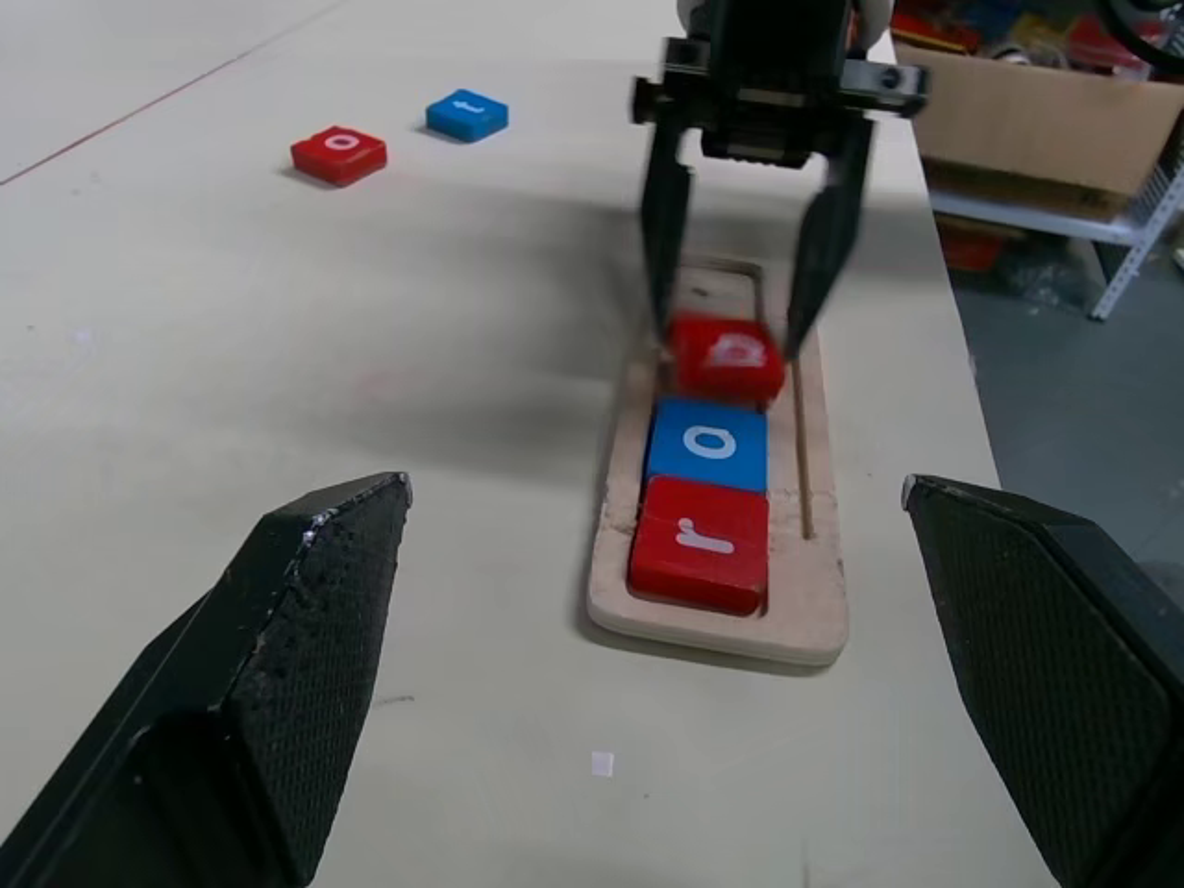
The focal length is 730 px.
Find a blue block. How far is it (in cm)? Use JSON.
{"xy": [705, 443], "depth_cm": 20.0}
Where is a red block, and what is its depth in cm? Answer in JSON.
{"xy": [700, 544], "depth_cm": 17.3}
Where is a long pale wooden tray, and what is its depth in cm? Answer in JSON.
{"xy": [800, 629], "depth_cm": 16.5}
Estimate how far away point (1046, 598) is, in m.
0.073
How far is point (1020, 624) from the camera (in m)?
0.077
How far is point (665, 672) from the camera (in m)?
0.161
